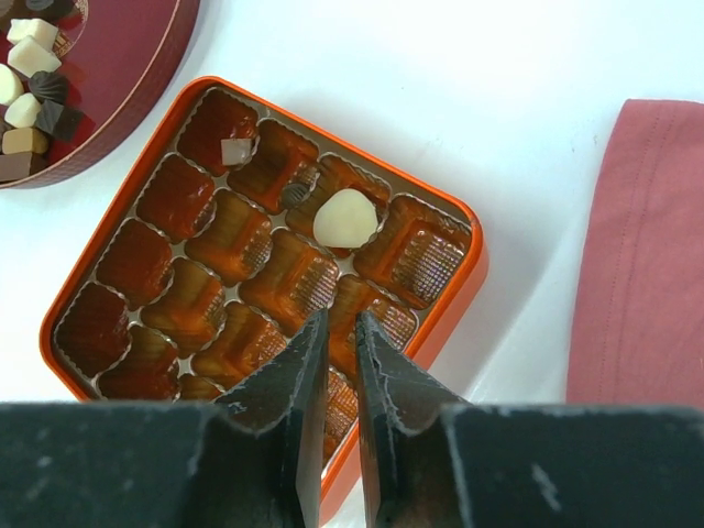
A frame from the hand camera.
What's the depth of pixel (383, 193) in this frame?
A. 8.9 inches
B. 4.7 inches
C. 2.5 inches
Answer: A
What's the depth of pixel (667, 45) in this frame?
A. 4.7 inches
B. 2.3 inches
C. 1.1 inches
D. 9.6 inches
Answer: D
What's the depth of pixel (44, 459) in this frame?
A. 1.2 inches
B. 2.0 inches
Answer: A
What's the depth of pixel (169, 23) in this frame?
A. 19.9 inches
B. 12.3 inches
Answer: B
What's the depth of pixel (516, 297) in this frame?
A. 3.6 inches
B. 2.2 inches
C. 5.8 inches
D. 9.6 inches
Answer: D
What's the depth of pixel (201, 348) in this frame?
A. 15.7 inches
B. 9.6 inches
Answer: B
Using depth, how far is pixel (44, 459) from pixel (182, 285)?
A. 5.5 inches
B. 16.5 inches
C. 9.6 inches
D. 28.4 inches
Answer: C
